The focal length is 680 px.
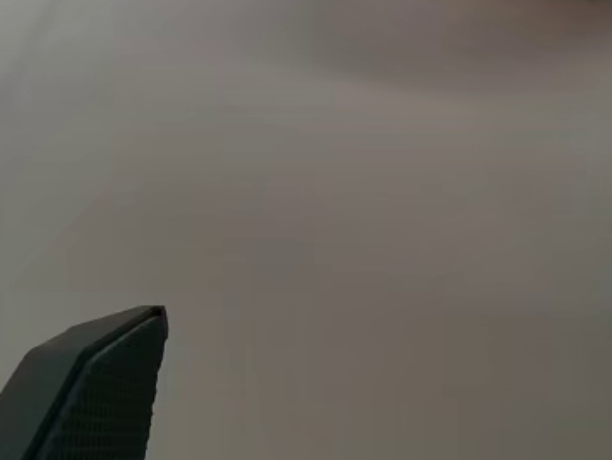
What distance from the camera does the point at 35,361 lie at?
76 mm

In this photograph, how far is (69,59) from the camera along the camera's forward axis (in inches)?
10.89

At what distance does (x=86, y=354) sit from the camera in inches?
3.02

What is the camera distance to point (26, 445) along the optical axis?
6.3 centimetres

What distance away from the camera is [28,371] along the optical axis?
0.074 meters

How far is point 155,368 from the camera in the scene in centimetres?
9.6

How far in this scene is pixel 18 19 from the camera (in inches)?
11.44
